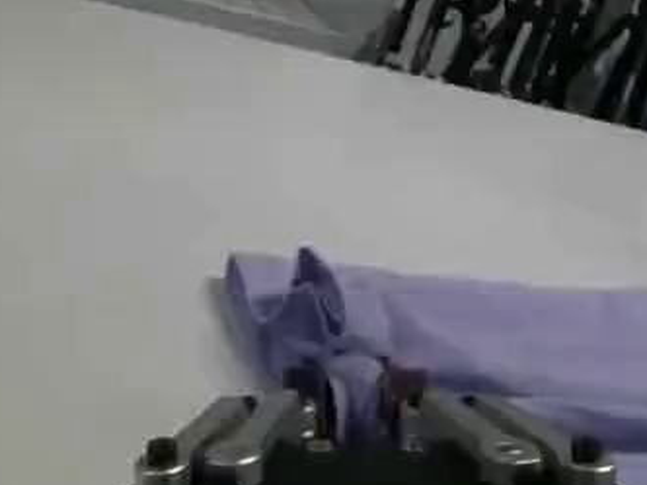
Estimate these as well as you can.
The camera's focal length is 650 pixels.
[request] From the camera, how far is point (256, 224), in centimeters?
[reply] 33.0cm
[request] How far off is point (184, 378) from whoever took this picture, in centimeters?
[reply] 22.5cm
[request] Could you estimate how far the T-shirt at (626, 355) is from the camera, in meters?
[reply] 0.307m
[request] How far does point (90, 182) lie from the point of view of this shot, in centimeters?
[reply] 31.5cm
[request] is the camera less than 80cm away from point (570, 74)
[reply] No
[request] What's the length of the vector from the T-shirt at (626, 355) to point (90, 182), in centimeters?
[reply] 27.1cm
